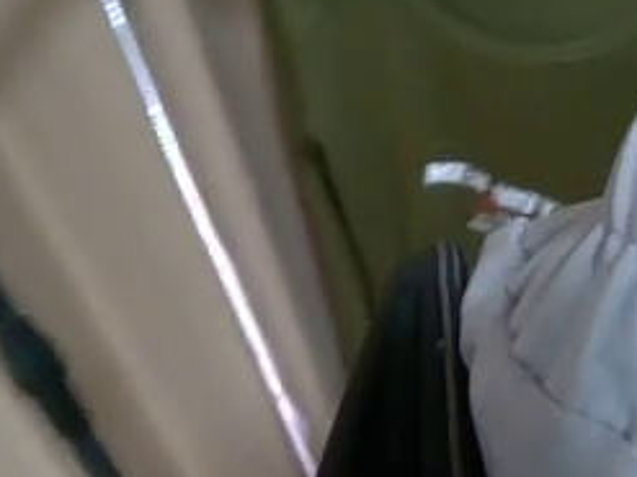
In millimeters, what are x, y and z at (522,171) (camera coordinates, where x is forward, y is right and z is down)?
(599, 146, -48)

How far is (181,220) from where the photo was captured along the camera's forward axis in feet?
2.378

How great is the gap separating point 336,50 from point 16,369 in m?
0.314

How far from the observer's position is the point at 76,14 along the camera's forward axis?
618mm

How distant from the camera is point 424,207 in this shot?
0.679m

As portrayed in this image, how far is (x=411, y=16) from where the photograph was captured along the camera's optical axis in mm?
580

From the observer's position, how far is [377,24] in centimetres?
59.9

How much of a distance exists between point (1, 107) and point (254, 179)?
7.67 inches

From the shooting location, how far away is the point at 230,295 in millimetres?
775

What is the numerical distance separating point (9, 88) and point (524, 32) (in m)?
0.379

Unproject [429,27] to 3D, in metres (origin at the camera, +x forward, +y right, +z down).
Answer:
(0.575, 0.075, -0.142)

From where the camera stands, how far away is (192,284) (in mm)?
768

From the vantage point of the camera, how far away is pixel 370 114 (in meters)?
0.651

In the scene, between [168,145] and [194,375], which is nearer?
[168,145]

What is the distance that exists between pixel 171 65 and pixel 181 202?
11.9cm

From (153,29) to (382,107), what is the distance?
172 millimetres

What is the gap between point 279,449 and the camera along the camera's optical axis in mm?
903

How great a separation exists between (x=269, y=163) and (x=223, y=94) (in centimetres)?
8.4

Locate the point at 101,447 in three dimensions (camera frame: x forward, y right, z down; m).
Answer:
(0.602, -0.150, 0.147)

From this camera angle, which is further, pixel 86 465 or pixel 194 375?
pixel 194 375
